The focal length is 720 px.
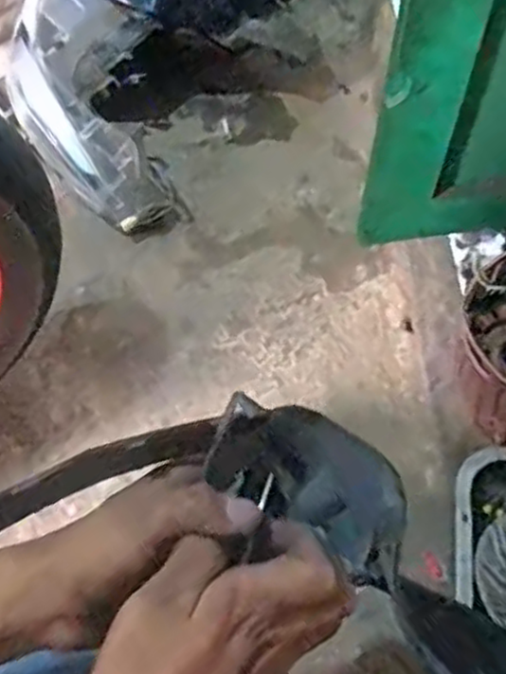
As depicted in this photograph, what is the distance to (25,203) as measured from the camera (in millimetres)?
611

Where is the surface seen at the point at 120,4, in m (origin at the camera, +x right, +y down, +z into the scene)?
(-0.184, -0.466, 0.956)

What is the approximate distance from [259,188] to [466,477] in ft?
1.672

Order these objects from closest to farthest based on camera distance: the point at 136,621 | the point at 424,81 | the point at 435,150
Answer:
the point at 136,621 < the point at 424,81 < the point at 435,150

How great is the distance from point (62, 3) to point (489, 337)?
2.388 feet

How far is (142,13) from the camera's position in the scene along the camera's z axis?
3.127 ft

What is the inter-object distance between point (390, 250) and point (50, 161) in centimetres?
50.0

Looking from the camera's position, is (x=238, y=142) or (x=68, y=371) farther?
(x=238, y=142)

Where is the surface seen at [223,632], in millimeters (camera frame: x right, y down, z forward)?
(-14, 126, 322)

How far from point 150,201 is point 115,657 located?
2.279ft

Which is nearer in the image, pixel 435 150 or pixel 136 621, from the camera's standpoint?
pixel 136 621

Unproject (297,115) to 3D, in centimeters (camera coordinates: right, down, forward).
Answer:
(6.6, -33.6, 107.3)

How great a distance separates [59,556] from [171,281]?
608 mm

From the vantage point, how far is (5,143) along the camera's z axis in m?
0.540

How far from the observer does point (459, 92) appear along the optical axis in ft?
1.844

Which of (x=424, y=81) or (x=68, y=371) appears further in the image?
(x=68, y=371)

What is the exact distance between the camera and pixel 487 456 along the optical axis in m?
0.643

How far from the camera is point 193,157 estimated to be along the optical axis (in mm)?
1036

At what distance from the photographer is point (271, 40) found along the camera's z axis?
100.7 cm

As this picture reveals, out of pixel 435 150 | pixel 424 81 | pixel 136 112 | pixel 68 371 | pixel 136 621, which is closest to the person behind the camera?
pixel 136 621

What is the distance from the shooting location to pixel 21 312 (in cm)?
72.0

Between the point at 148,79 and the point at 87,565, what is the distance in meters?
0.801

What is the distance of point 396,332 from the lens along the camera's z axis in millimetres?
873
